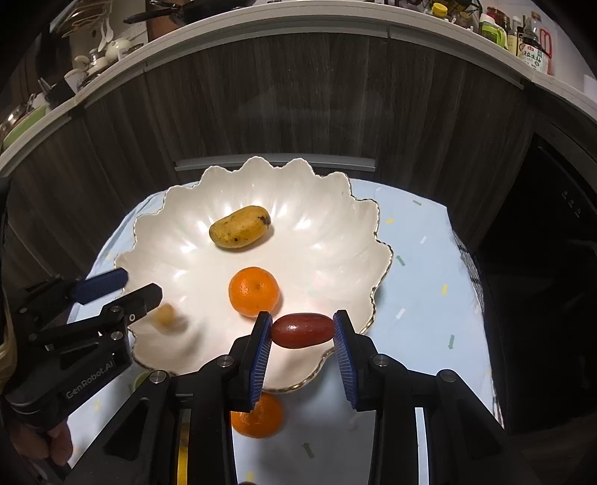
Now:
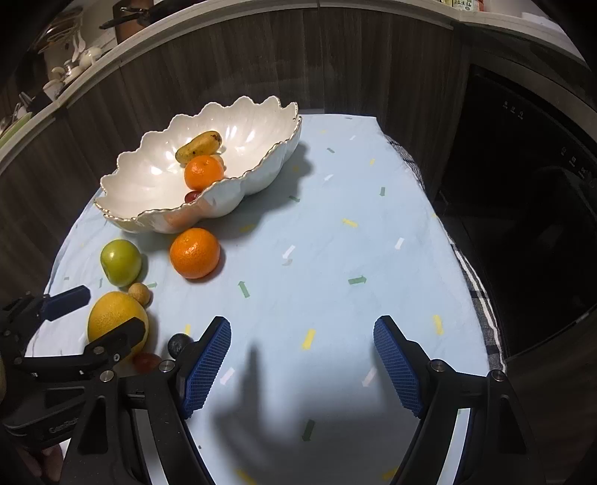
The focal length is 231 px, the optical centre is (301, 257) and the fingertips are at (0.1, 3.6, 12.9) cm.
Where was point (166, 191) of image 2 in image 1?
[201, 287]
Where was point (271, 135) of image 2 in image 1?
[336, 233]
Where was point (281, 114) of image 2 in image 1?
[354, 209]
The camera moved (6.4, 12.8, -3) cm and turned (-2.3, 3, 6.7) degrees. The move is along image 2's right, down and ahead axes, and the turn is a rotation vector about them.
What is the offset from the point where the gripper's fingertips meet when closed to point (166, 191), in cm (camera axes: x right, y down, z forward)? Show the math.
In image 1: (201, 287)
Lens distortion: too large to triangulate
Depth by eye ≈ 26.9 cm
Right of the camera ≈ -18.7 cm
Down from the camera ≈ -9.0 cm
From the fingertips = (right, down, depth) - fingertips = (-18.7, -9.0, 26.9) - (0.1, 3.6, 12.9) = (-18.8, -12.6, 14.0) cm
Between the fingers? no
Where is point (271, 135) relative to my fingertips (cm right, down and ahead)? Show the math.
In image 1: (336, 233)
Lens distortion: too large to triangulate
Depth by eye ≈ 28.5 cm
Right of the camera ≈ -4.2 cm
Down from the camera ≈ -16.9 cm
From the fingertips = (right, down, depth) - fingertips = (-4.2, -16.9, 28.5) - (0.1, 3.6, 12.9) = (-4.3, -20.5, 15.6) cm
Between the fingers? no
